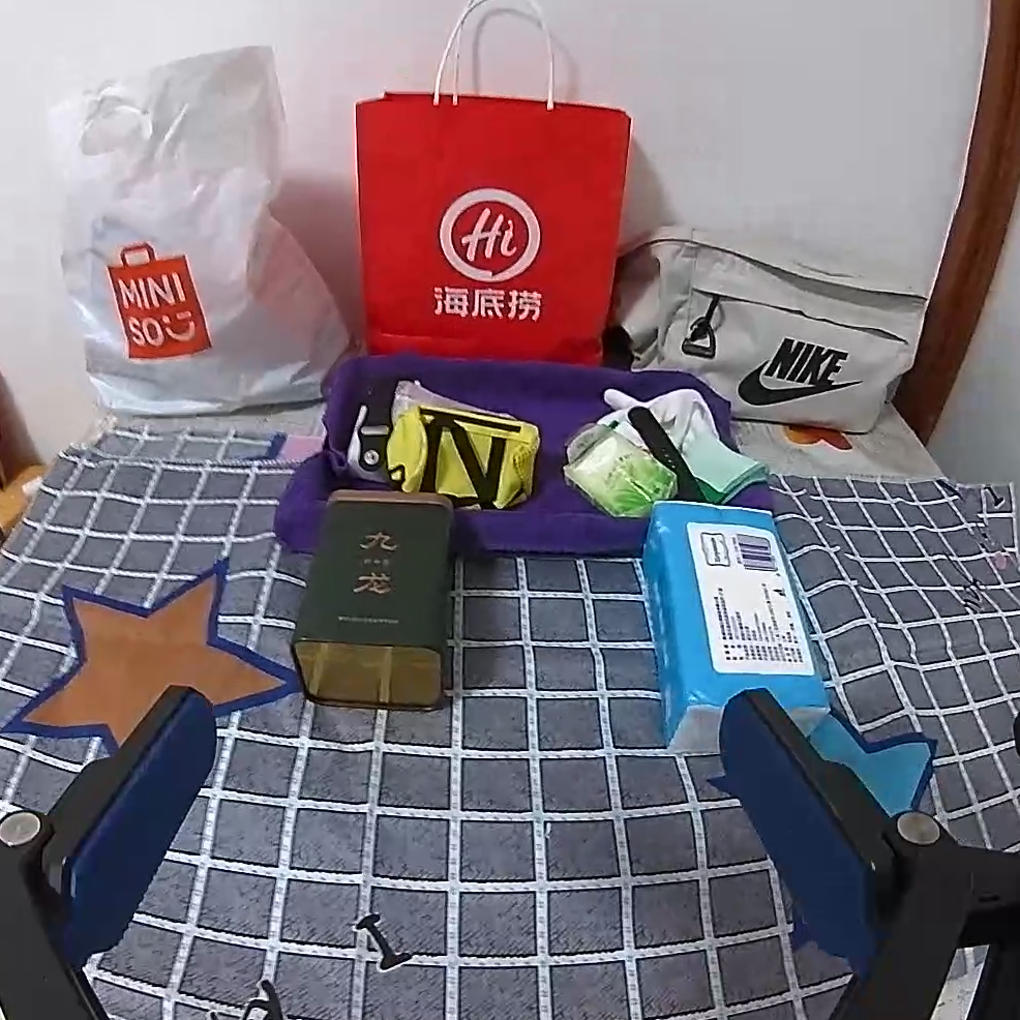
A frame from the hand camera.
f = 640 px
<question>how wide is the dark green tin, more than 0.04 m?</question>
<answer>Yes.</answer>
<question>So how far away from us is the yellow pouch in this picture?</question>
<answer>0.465 m.</answer>
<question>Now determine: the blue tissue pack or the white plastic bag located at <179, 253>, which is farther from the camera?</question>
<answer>The white plastic bag.</answer>
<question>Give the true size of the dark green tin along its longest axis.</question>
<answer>0.132 m.</answer>
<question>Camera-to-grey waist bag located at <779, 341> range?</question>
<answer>0.543 m.</answer>
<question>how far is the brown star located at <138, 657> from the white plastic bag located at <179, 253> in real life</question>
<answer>0.297 m.</answer>
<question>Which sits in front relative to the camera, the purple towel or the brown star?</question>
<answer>The brown star.</answer>
